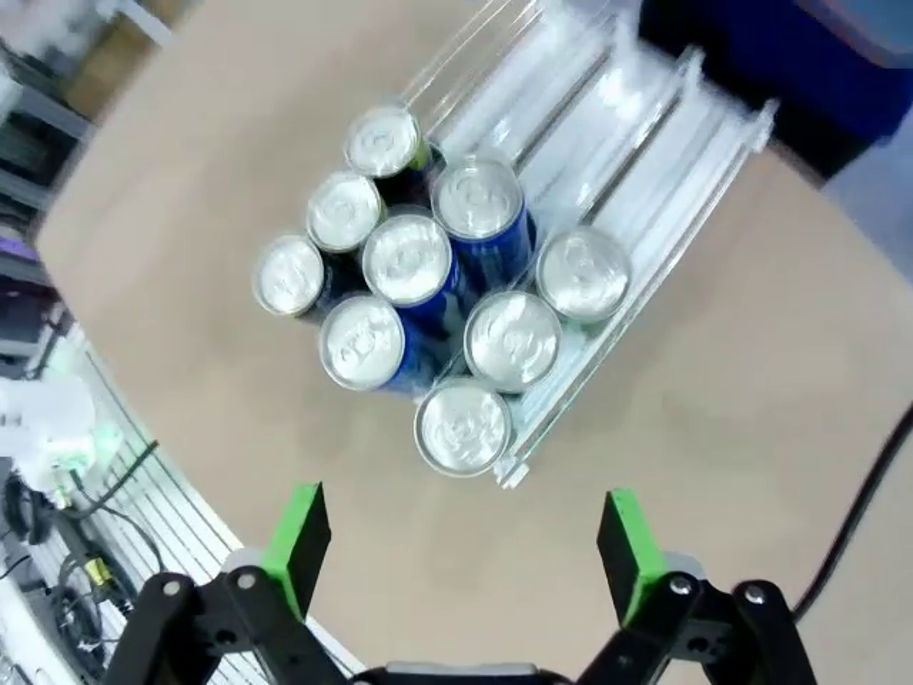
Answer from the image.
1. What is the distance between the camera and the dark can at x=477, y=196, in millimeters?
The depth is 280 mm.
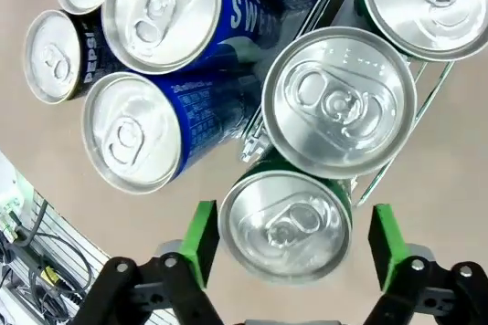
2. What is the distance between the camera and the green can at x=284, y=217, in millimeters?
The depth is 119 mm.
